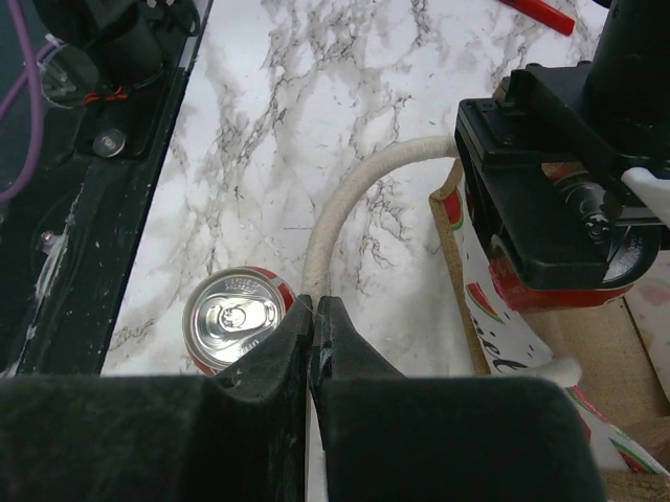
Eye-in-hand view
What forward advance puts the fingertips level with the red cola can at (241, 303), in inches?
1.4 inches
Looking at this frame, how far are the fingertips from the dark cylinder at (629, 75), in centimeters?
11.9 centimeters
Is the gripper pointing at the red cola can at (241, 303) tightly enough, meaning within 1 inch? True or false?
false
